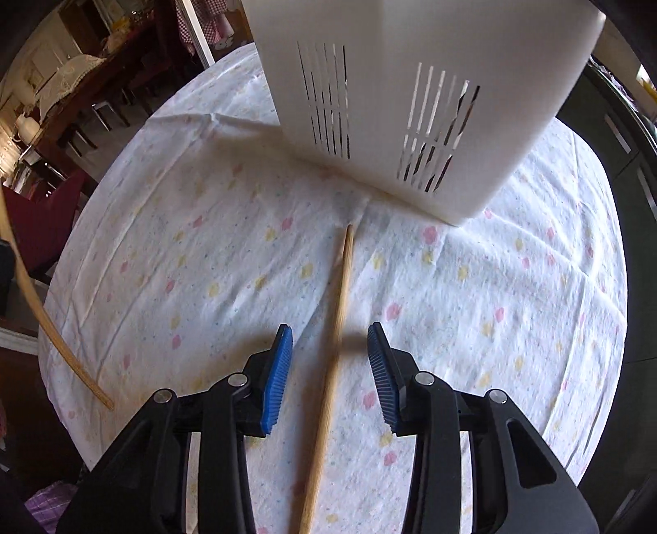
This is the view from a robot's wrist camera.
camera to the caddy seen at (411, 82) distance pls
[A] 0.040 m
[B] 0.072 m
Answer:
B
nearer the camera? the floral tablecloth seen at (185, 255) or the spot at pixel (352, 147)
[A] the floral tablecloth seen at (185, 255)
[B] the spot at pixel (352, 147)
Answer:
B
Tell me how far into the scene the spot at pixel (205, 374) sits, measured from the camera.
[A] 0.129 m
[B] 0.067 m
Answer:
A
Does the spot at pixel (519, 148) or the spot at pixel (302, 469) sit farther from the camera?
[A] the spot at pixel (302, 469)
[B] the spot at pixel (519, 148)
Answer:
A
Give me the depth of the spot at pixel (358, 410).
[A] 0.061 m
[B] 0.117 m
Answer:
B
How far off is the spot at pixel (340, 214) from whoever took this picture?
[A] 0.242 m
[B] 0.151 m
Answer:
B
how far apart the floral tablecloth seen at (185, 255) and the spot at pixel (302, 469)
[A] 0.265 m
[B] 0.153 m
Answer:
B
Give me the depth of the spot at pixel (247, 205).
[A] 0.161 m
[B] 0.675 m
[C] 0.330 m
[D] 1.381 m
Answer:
A
